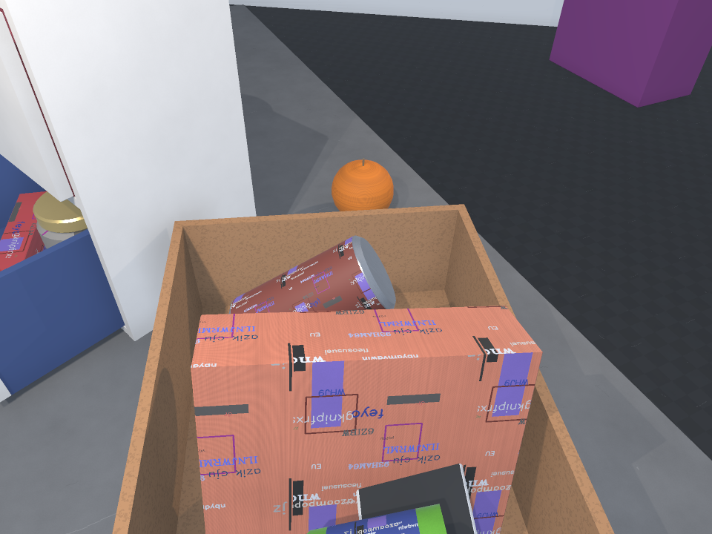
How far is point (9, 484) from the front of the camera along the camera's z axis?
47.6 cm

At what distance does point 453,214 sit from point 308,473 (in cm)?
31.8

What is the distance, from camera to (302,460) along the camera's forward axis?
368mm

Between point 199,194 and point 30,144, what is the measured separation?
16.1 cm

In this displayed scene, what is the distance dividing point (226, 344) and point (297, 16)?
3.29m

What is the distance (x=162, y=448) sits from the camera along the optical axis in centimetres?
42.2

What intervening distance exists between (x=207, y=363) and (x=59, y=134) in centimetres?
24.0

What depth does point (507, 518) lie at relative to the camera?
45.8 centimetres

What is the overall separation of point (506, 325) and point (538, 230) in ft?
4.82

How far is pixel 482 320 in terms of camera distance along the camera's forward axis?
393mm

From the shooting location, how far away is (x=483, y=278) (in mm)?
515

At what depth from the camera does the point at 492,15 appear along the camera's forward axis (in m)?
3.22

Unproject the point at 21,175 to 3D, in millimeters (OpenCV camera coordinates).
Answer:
(-425, -116, 705)

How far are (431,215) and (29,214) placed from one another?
1.572ft

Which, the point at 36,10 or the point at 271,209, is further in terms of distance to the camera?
the point at 271,209

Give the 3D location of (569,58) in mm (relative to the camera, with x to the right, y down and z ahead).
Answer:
(1038, -1013, 2692)

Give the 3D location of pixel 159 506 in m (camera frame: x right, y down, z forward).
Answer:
(-0.143, 0.173, 0.402)

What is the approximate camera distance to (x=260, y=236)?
574 mm

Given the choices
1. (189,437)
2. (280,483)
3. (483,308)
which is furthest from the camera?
(189,437)

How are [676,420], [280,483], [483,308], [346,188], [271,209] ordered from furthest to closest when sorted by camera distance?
[676,420], [271,209], [346,188], [483,308], [280,483]

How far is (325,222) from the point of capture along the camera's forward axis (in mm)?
573

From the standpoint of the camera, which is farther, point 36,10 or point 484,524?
point 484,524

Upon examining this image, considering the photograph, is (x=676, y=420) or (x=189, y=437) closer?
(x=189, y=437)
